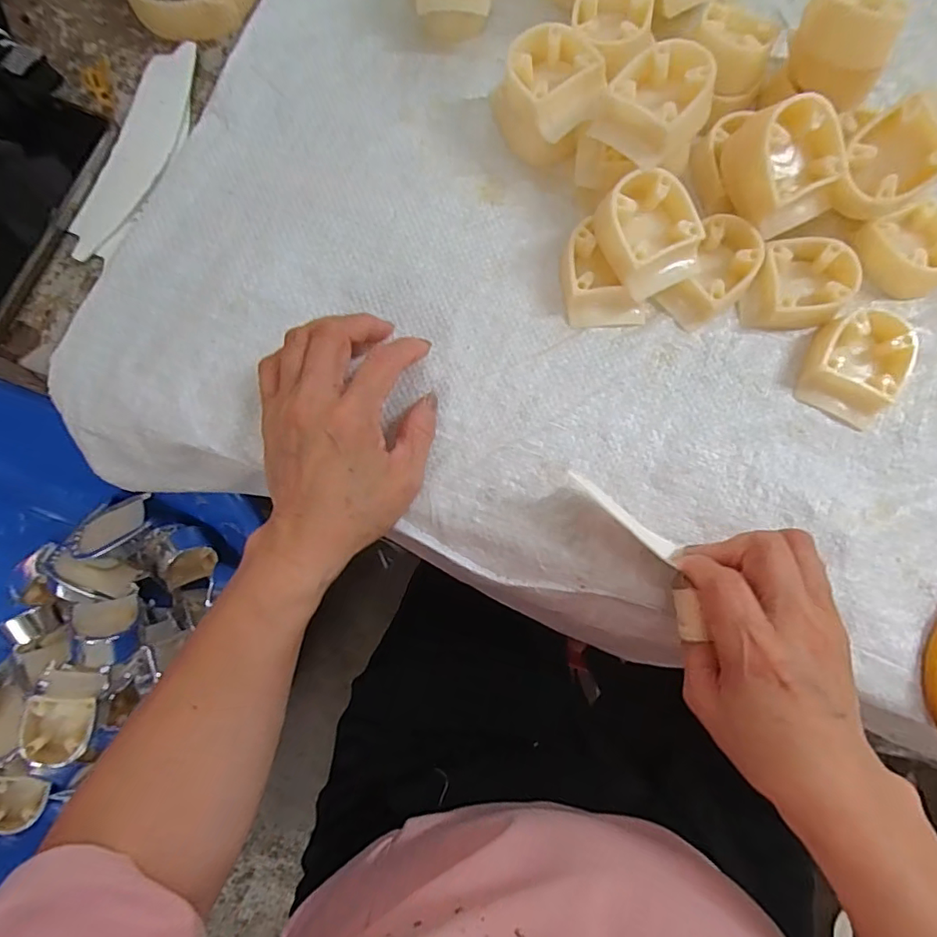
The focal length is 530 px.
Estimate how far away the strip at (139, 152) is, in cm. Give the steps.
Edge pixels: (193, 42), (88, 259)
Physical size ≈ 15.3 cm
Size in pixels = √((193 − 88)² + (259 − 42)²) = 241 px
Depth = focal length × physical size ÷ size in pixels = 530 × 15.3 ÷ 241 = 33.6 cm
